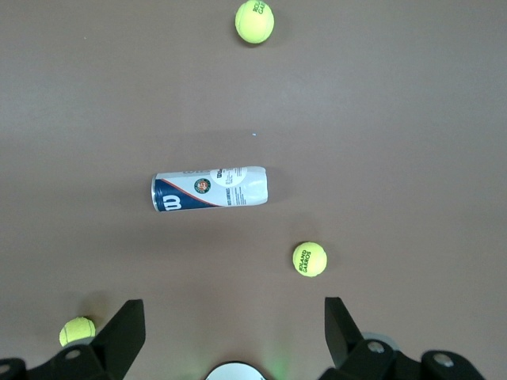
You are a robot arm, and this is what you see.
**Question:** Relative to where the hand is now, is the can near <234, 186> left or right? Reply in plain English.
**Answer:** Aligning the TCP with the can near <234, 186> requires a shift to the left.

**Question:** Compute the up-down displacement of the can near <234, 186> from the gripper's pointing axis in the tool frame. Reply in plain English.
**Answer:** Looking through the wrist camera, the vertical separation between the gripper's forward line and the can near <234, 186> is 2.3 cm up.

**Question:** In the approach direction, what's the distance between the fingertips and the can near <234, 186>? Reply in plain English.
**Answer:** The remaining forward travel before the fingers are even with the can near <234, 186> is 39.7 cm.

